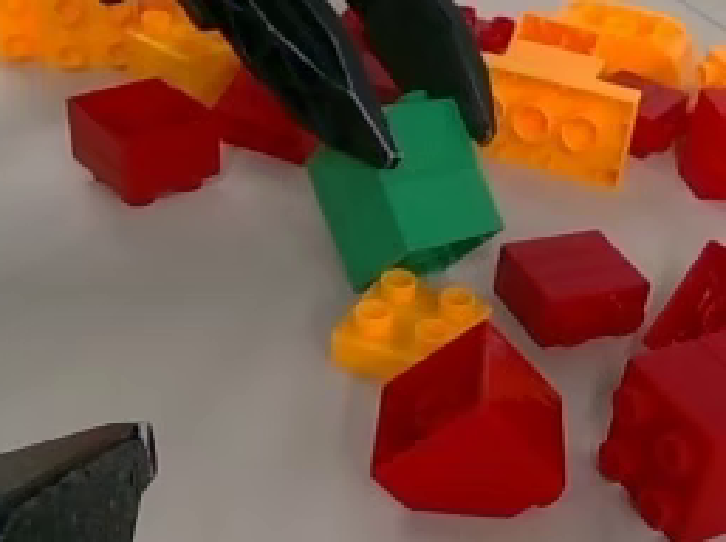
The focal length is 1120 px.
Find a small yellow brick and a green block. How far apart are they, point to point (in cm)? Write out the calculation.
Small yellow brick: at (399, 320), depth ≈ 27.1 cm
Green block: at (405, 199), depth ≈ 27.5 cm
Gap across the image ≈ 3.0 cm
Depth gap = 27.5 − 27.1 = 0.4 cm
Straight-line distance = √(gap across the image² + depth gap²) = √(3.0² + 0.4²) = 3.0 cm
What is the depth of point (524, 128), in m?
0.36
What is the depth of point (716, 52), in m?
0.38
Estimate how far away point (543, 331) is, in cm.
28.5
